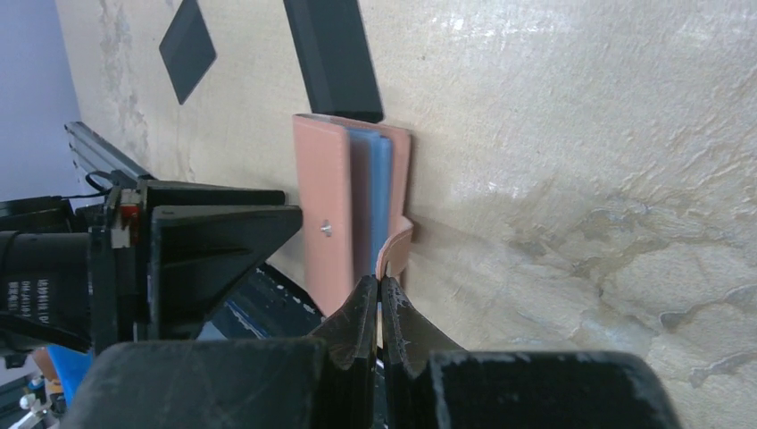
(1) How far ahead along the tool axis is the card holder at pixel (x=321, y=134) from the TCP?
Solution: 70 millimeters
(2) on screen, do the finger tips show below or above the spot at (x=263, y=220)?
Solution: below
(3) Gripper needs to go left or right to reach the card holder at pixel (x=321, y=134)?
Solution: left
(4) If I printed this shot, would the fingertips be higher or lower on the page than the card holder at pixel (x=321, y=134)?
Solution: lower
